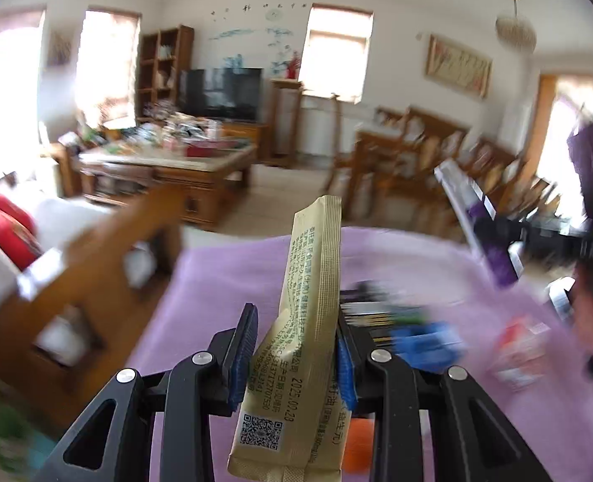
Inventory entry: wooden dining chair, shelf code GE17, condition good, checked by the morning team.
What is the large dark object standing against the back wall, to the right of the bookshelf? It is a television.
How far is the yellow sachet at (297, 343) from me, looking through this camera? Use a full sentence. The yellow sachet at (297, 343) lies at roughly 8.7 centimeters from the camera.
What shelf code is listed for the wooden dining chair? Shelf code GE17
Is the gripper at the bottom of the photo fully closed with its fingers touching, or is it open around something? It is partly open, with its fingers held around a packet.
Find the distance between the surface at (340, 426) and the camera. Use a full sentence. Measured from the camera, the surface at (340, 426) is 7.4 centimeters away.
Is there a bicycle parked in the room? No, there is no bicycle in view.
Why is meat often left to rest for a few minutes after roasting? Resting helps the meat keep its juices when it is cut.
